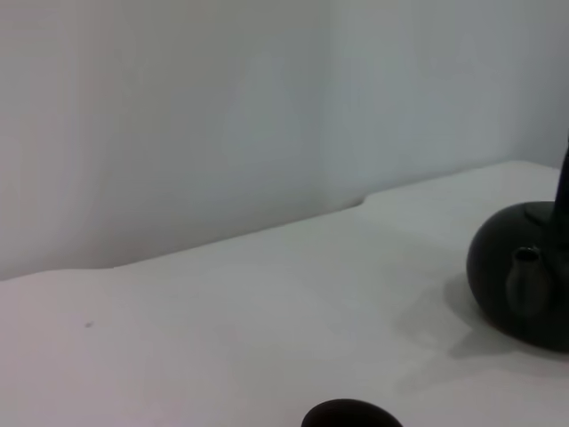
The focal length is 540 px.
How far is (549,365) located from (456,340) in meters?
0.061

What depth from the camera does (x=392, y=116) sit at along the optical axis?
26.50 inches

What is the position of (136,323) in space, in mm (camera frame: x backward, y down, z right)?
(-390, 77, -102)

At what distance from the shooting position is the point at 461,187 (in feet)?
2.463

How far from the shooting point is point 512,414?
321 mm

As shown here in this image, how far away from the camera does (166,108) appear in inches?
18.72

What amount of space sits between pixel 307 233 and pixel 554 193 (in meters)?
0.398

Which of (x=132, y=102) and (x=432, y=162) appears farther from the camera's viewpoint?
(x=432, y=162)

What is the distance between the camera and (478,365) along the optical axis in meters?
0.366

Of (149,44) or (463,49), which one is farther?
(463,49)

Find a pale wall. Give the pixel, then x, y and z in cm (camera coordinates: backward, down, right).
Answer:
(222, 116), at (-51.4, -9.5, -5.3)

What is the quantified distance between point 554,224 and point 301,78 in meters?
0.292

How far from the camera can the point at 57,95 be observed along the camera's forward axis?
16.36 inches

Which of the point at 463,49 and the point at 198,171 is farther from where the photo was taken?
the point at 463,49

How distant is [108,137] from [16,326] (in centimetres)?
16.5

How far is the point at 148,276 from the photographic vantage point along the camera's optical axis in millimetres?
460

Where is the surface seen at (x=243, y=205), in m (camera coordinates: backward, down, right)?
(-0.570, -0.011, -0.037)

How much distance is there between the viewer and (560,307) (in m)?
0.352

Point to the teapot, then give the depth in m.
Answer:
[524,285], 0.339 m
